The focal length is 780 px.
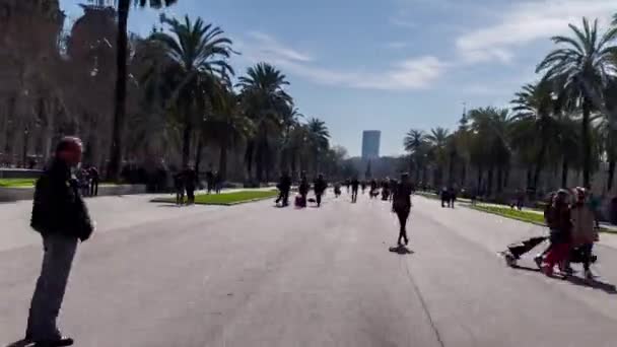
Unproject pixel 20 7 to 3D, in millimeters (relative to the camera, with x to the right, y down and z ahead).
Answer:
(-14984, -8641, 40781)

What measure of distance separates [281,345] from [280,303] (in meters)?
2.12

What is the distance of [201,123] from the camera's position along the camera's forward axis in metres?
56.4

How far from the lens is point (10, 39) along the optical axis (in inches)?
1825

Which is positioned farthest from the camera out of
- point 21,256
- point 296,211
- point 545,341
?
point 296,211

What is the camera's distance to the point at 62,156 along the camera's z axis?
634 cm

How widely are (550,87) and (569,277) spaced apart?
117 feet

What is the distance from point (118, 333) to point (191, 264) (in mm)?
5295

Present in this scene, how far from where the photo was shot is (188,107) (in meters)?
47.9

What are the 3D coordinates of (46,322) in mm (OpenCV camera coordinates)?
(-2124, 1204, 6340)

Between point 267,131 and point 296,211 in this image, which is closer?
point 296,211

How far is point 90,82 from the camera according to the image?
62469 mm

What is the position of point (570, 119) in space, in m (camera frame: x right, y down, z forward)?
(20.12, -4.16, 60.06)

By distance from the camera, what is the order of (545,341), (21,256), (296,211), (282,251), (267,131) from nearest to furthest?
(545,341) → (21,256) → (282,251) → (296,211) → (267,131)

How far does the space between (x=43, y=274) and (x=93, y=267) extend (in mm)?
5184

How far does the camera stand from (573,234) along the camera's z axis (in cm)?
1302

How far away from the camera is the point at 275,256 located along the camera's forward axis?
45.7ft

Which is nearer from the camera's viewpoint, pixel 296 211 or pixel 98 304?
pixel 98 304

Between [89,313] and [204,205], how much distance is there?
2529 cm

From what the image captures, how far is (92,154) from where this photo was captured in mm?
68812

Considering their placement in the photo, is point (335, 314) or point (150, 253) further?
point (150, 253)

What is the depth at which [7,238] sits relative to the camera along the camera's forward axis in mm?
14953

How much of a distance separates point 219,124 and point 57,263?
57071 millimetres
